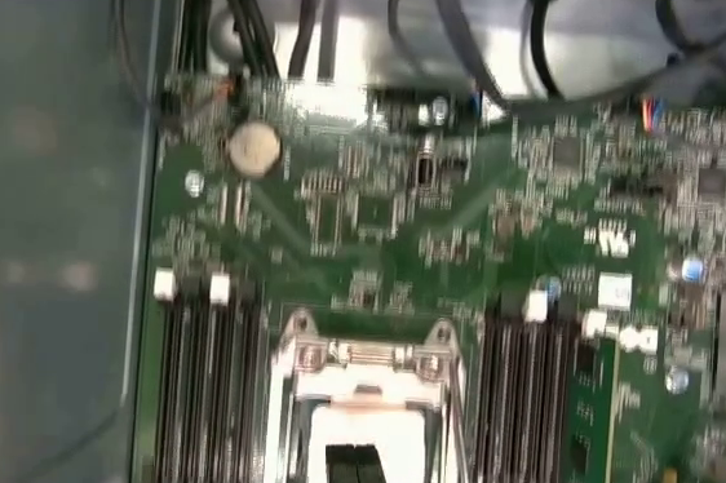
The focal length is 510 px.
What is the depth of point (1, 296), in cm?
11.8
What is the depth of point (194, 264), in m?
0.202
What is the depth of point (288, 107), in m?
0.203
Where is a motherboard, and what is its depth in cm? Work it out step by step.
Pixel: (496, 304)
Edges: (144, 309), (716, 342)
Size in the image = √((716 − 144)² + (342 − 309)²) = 573 px
True size ≈ 22.5 cm
Depth = focal length × true size / size in the image = 510 × 22.5 / 573 = 20.0 cm
